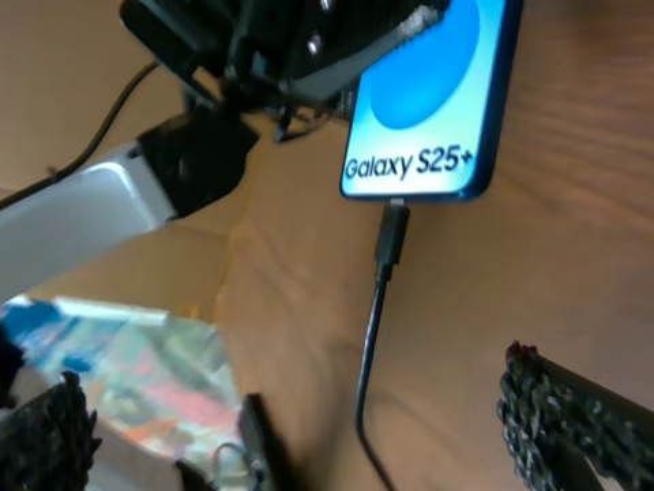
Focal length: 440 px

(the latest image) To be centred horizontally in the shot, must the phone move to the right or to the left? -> Left.
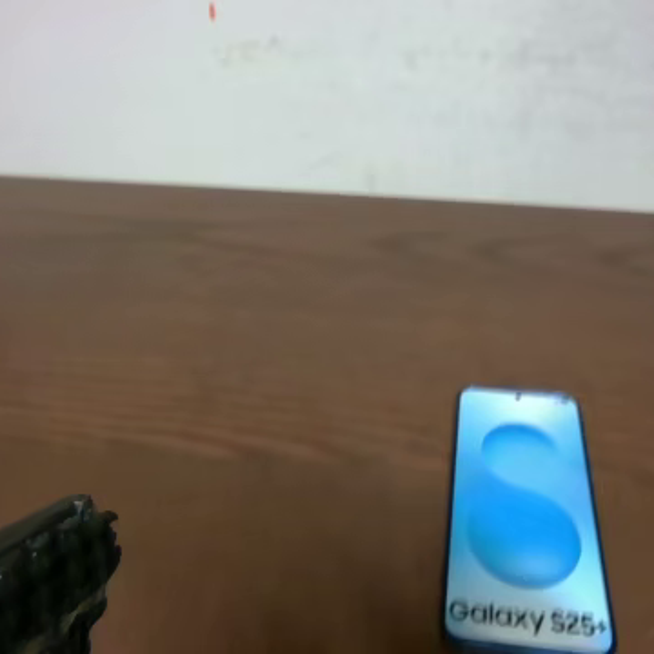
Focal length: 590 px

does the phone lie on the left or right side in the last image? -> Right.
